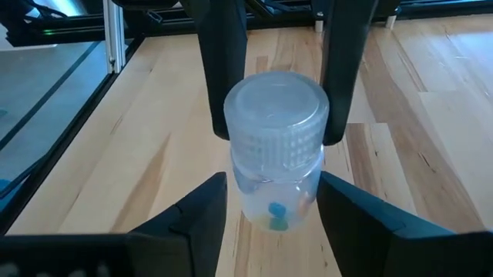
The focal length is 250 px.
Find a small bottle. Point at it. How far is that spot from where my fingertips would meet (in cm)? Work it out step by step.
Where the fingertips would meet: pixel (275, 181), depth ≈ 10.9 cm
Small bottle: pixel (276, 102), depth ≈ 7.9 cm
Forward = object depth - fingertip depth = 7.9 - 10.9 = -3.0 cm
Right of the fingertips ≈ -0.3 cm
Down from the fingertips ≈ -3.0 cm
Straight-line distance = √(forward² + right² + down²) = √((-3.0)² + (-0.3)² + (-3.0)²) = 4.3 cm
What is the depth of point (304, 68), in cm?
34.3
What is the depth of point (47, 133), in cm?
31.3
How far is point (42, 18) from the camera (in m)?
0.483
